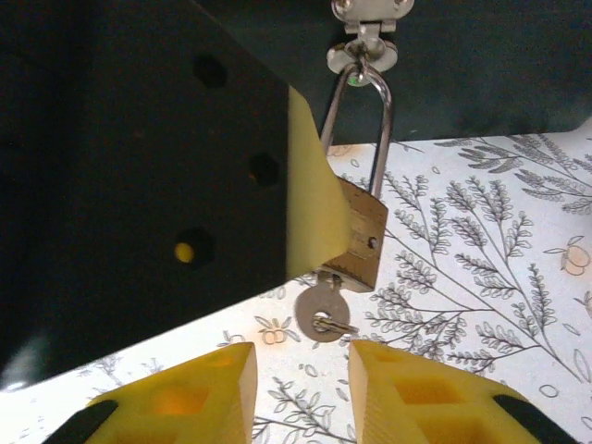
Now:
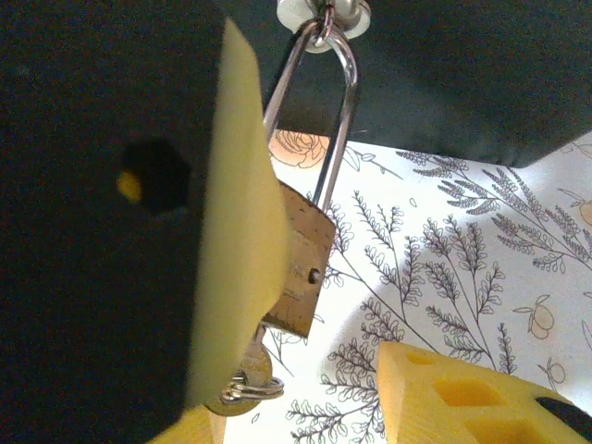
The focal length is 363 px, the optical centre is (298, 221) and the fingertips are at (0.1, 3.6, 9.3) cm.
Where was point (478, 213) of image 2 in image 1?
[501, 171]
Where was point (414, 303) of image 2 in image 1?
[444, 252]
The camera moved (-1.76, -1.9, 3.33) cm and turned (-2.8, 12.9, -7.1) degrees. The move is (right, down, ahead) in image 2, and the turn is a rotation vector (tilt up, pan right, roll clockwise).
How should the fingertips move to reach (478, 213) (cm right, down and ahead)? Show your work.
In image 1: (501, 171)
Lens distortion: small
Corrected for the turn = (501, 171) rotated by (2.8, -12.9, 7.1) degrees = (410, 177)
Shift in x = 410 - 478 = -68 px
Pixels from centre = 410 - 298 = 112 px
Depth = (focal length × move right - pixels from centre × move ahead) / shift = (363 × (-1.76) - 112 × 3.33) / (-68) = (-638.88 - 372.96) / (-68) = -1011.84 / (-68) = 14.9 cm
Right of the camera = (x - centre x) × depth / focal length = (478 - 298) × 14.9 / 363 = 7.4 cm
Down from the camera = (y - centre y) × depth / focal length = (213 - 221) × 14.9 / 363 = -0.3 cm
Offset = (right, down, depth) - fingertips = (7.4, -0.3, 14.9) - (0.1, 3.6, 9.3) = (7.3, -3.9, 5.6) cm
Between the fingers? no
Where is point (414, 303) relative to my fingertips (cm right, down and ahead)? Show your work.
In image 1: (444, 252)
Lens distortion: small
Corrected for the turn = (444, 252) rotated by (2.8, -12.9, 7.1) degrees = (352, 245)
Shift in x = 352 - 414 = -62 px
Pixels from centre = 352 - 298 = 54 px
Depth = (focal length × move right - pixels from centre × move ahead) / shift = (363 × (-1.76) - 54 × 3.33) / (-62) = (-638.88 - 179.82) / (-62) = -818.7 / (-62) = 13.2 cm
Right of the camera = (x - centre x) × depth / focal length = (414 - 298) × 13.2 / 363 = 4.2 cm
Down from the camera = (y - centre y) × depth / focal length = (303 - 221) × 13.2 / 363 = 3.0 cm
Offset = (right, down, depth) - fingertips = (4.2, 3.0, 13.2) - (0.1, 3.6, 9.3) = (4.1, -0.6, 3.9) cm
Between the fingers? no
